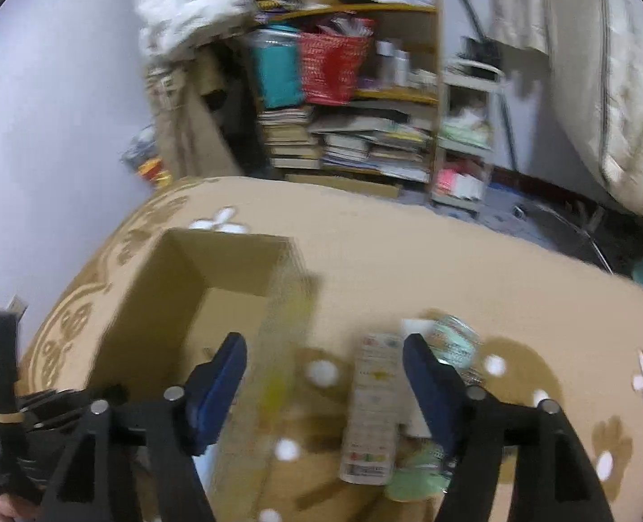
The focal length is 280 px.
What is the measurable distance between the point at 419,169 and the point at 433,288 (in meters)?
0.816

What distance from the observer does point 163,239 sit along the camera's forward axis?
0.822ft

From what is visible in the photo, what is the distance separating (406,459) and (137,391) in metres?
0.267

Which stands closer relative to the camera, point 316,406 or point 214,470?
point 214,470

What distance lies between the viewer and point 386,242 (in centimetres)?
35.9

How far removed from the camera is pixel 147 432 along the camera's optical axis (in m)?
0.051

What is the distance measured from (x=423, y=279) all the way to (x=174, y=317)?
290mm

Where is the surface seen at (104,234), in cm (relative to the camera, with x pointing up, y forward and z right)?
(13.1, 101.1, -102.7)

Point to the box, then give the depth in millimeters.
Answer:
(154, 313), 246 millimeters

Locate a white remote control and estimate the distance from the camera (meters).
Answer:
[372, 408], 0.217 meters

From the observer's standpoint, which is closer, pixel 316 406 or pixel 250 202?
pixel 316 406

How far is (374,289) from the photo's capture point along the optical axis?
0.313 meters

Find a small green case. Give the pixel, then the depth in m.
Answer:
[453,342], 0.220 m

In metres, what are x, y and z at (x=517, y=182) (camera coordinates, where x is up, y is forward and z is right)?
(0.371, 1.017, 0.907)

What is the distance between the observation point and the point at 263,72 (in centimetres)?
79.3

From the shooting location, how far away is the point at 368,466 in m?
0.183

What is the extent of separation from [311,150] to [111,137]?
3.048 feet

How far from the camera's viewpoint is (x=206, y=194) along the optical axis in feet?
1.655

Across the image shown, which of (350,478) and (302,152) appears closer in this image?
(350,478)

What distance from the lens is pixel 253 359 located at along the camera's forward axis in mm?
166
